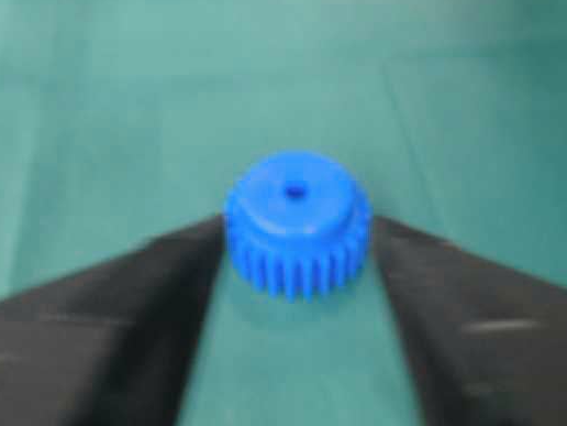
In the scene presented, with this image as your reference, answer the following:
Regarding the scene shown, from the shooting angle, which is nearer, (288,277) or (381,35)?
(288,277)

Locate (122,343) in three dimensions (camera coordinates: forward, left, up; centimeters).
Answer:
(9.9, 2.2, -1.8)

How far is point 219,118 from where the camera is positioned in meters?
0.485

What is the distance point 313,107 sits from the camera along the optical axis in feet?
1.610

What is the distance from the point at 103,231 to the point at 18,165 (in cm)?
8.6

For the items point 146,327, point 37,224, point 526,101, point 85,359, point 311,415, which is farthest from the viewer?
point 526,101

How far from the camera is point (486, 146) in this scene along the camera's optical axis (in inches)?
18.01

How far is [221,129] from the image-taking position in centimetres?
47.7

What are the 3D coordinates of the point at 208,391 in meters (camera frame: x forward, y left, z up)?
(0.343, 0.036, -0.085)

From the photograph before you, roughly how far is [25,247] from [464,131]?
0.282m

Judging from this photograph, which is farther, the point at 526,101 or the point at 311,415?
the point at 526,101

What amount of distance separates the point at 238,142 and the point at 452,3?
0.228 meters

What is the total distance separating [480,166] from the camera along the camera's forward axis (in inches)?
17.50

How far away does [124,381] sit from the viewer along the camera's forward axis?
0.363ft

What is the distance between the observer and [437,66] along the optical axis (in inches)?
20.41

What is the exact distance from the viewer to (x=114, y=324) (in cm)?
9.7

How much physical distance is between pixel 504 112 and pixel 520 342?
1.369ft

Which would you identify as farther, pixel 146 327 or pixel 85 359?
pixel 146 327

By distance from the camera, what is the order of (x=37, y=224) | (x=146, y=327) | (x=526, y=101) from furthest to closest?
(x=526, y=101)
(x=37, y=224)
(x=146, y=327)

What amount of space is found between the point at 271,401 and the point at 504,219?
176 mm

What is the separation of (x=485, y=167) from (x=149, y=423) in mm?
362

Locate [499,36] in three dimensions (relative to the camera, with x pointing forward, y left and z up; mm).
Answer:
(539, -164, 134)

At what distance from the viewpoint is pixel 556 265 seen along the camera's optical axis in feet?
1.270
